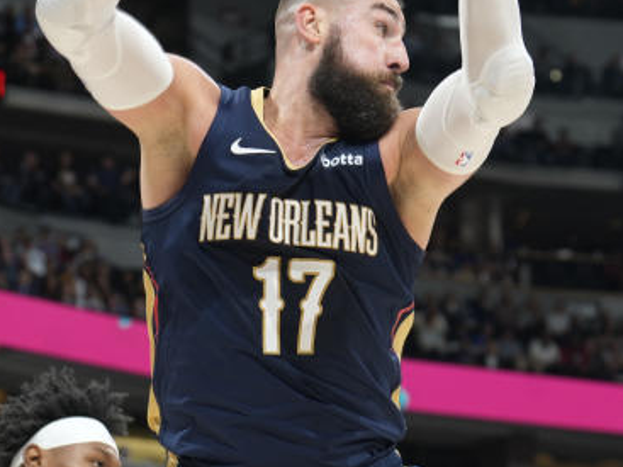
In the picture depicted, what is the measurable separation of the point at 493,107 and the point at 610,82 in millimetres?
33070

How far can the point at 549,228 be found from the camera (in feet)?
127

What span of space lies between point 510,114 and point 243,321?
813mm

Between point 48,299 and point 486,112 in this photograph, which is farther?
point 48,299

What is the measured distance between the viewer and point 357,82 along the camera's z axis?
192 inches

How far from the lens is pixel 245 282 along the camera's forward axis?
4662mm

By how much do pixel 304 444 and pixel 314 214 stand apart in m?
0.56

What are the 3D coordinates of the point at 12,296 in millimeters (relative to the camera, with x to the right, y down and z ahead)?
(-4454, 936, 28583)

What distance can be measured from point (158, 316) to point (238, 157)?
45cm

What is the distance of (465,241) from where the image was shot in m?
37.4

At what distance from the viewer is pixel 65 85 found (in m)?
32.4

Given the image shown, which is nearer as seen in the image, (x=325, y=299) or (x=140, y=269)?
(x=325, y=299)

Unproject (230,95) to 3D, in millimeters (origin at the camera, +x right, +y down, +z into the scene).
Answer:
(-211, -356, 4997)

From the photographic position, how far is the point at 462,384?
3273 centimetres

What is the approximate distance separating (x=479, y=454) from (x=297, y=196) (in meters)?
32.1

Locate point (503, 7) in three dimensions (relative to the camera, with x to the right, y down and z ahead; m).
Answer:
(0.45, -0.53, 4.60)

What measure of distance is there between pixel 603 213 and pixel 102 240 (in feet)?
34.9

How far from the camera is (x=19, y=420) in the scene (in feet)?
20.3

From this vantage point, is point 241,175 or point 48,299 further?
point 48,299

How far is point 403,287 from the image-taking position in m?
4.81

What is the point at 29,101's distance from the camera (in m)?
31.9
